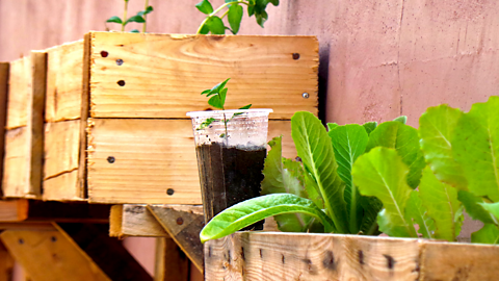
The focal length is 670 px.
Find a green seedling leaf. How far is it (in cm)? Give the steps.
Position in the image: (261, 212)
Edges: (203, 228), (315, 205)
Apparent size = √((315 − 203)² + (228 − 205)²) = 114 px
Real size ≈ 9.0 cm
Depth = focal length × real size / apparent size = 670 × 9.0 / 114 = 52.9 cm
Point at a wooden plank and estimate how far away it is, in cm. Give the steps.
Position in the image: (201, 70)
Edges: (90, 74), (315, 72)
Apparent size = √((315 − 90)² + (74 − 72)²) = 225 px
Real size ≈ 31.1 cm
Depth = focal length × real size / apparent size = 670 × 31.1 / 225 = 92.6 cm
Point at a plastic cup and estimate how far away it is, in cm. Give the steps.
Position in the image: (230, 156)
Edges: (225, 208), (234, 110)
Apparent size = √((234 − 225)² + (208 − 110)²) = 98 px
Real size ≈ 9.4 cm
Depth = focal length × real size / apparent size = 670 × 9.4 / 98 = 64.3 cm
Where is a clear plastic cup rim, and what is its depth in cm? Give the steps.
Position in the image: (227, 111)
Edges: (186, 113), (272, 110)
Apparent size = √((272 − 186)² + (113 − 110)²) = 86 px
Real size ≈ 8.2 cm
Depth = focal length × real size / apparent size = 670 × 8.2 / 86 = 63.9 cm
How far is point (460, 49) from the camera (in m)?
0.619
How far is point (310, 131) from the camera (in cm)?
55.0
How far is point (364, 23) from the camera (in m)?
0.831
